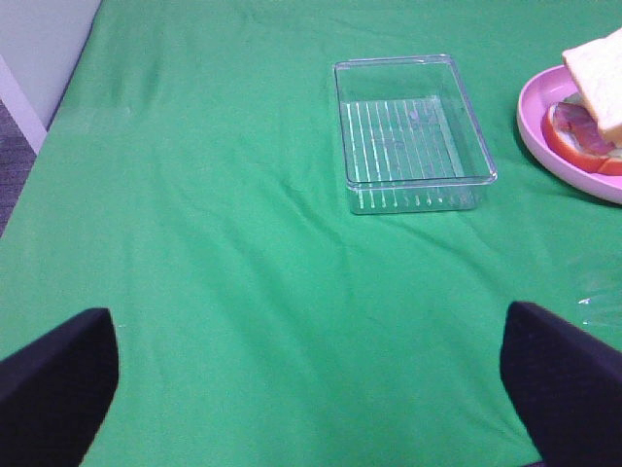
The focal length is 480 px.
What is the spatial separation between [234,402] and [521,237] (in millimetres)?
284

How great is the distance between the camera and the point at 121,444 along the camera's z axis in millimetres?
334

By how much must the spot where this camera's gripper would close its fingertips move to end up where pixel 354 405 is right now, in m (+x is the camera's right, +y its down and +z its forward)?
(0.032, 0.106, 0.224)

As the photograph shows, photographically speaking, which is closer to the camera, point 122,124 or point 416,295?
point 416,295

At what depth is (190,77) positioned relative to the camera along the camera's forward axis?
1.992 ft

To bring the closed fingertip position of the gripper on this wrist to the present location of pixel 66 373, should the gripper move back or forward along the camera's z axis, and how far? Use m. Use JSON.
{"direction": "back", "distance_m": 0.024}

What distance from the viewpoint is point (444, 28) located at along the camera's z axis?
2.175ft

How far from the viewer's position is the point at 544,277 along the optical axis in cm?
40.9

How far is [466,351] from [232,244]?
217 mm

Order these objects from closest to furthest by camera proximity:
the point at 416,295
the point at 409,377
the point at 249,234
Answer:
the point at 409,377 < the point at 416,295 < the point at 249,234

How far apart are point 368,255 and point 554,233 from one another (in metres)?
0.170

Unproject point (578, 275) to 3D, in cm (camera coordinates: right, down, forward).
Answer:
(22.7, 5.4, 40.9)

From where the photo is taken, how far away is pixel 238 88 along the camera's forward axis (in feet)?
1.939

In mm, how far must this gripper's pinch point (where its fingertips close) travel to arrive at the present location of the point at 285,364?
258

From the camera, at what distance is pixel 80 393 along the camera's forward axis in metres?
0.102

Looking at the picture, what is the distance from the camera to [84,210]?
0.470m

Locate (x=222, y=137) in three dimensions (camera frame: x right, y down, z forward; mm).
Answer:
(-97, -83, 533)

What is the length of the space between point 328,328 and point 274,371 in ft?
0.177

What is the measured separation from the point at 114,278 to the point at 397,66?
373 millimetres

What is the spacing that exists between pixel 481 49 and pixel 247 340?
0.485 metres

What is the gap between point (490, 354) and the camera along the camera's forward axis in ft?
1.201

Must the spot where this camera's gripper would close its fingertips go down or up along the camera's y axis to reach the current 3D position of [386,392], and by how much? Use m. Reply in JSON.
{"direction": "down", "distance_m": 0.099}

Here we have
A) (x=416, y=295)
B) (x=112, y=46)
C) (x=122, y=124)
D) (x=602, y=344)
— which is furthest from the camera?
(x=112, y=46)

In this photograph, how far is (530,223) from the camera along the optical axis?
447mm

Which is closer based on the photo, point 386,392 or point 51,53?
point 386,392

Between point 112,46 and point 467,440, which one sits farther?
point 112,46

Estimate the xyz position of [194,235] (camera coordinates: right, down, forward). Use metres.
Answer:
(-0.106, 0.022, 0.446)
